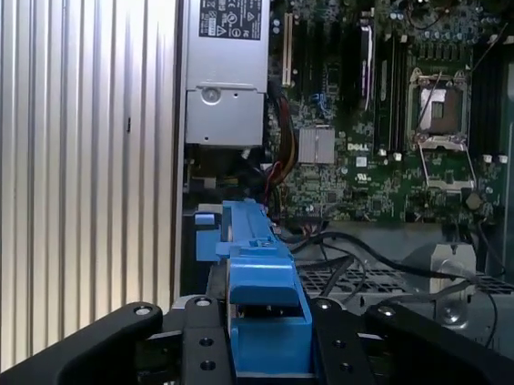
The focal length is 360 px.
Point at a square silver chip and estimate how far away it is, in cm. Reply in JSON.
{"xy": [317, 139], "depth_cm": 43.1}
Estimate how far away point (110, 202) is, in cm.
45.6
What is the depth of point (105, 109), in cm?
45.0
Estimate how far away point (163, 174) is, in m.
0.456
